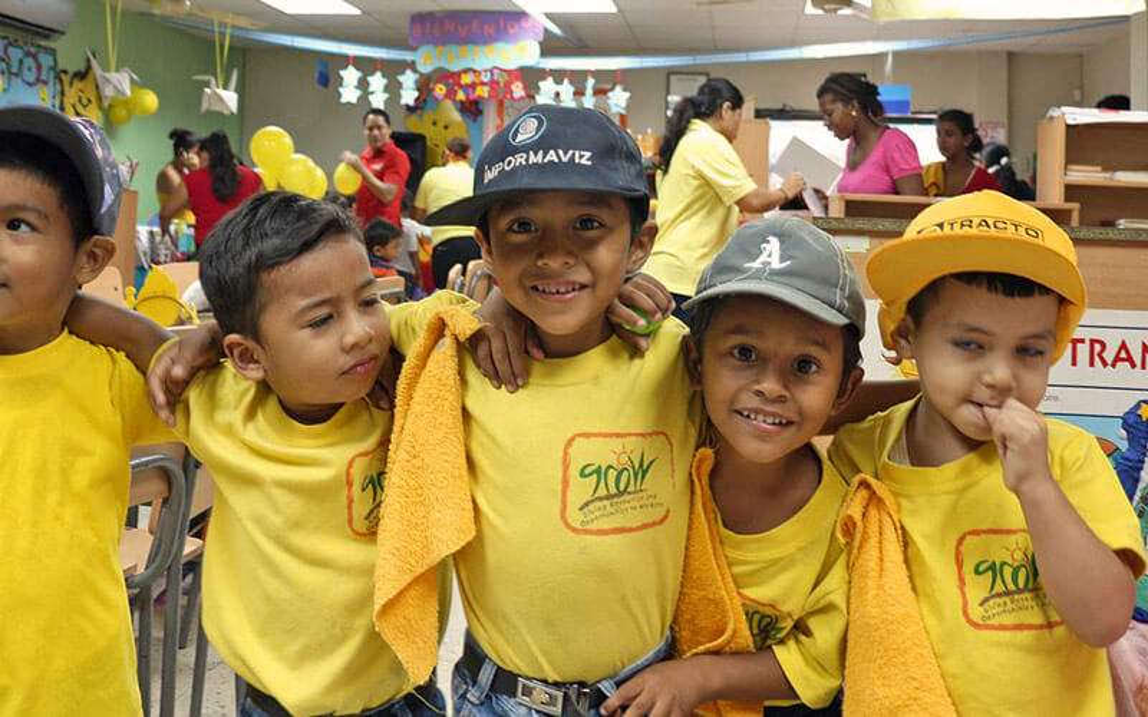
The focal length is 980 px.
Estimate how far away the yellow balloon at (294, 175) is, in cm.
658.6
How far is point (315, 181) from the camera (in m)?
6.637
